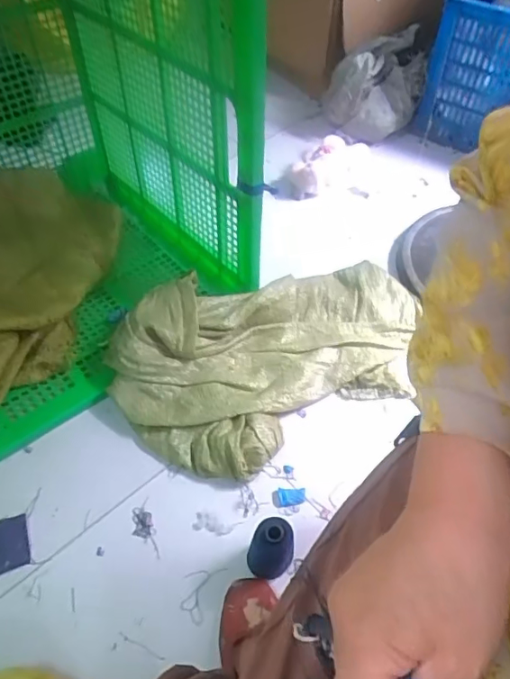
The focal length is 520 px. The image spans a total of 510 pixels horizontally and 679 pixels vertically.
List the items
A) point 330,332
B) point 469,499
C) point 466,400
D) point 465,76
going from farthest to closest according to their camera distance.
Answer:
point 465,76, point 330,332, point 466,400, point 469,499

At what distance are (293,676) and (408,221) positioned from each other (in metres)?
1.267

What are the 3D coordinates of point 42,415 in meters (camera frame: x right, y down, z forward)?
(-0.375, 0.134, 0.922)

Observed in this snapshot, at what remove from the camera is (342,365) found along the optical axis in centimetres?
95.3

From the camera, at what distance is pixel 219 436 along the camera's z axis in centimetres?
85.5

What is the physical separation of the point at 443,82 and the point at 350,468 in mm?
1067

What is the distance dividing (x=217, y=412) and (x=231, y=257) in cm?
33.0

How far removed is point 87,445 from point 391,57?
1227mm

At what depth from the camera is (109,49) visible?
96.3 centimetres

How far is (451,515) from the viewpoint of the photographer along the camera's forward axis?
237 millimetres

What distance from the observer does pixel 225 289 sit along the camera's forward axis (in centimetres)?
108.0

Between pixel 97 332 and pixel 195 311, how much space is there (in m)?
0.215

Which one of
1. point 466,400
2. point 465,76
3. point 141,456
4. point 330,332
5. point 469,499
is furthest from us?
point 465,76

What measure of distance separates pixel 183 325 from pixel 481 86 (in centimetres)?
103.9

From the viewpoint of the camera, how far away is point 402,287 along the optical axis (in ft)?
3.484

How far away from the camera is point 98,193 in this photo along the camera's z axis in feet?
4.195

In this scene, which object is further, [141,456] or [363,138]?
[363,138]

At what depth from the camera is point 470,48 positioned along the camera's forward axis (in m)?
1.265

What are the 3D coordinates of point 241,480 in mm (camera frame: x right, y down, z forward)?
(-21, 224, 829)

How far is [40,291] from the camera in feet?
3.202

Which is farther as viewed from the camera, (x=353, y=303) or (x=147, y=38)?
(x=353, y=303)

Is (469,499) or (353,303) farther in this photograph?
(353,303)

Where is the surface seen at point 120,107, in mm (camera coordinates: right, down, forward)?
(-276, -475, 1069)
